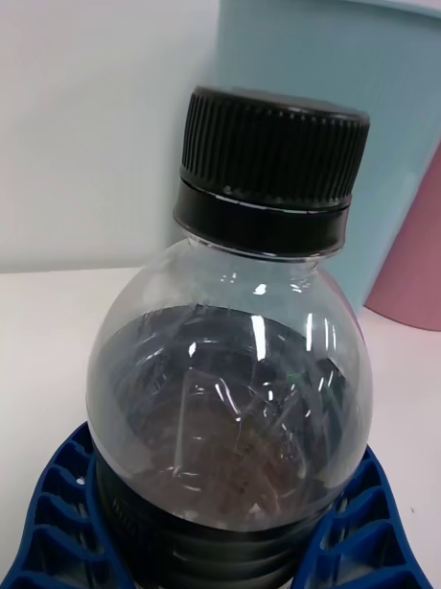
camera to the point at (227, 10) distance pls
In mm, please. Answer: 194 millimeters or so.
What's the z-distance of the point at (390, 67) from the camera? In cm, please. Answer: That's 17.7 centimeters.
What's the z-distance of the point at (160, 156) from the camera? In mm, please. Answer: I'd estimate 329 millimeters.
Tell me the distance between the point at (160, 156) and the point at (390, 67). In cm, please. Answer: Looks like 20.2 centimeters.
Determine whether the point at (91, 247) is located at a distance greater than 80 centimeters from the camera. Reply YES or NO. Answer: NO
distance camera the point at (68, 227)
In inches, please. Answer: Somewhere near 13.3 inches.
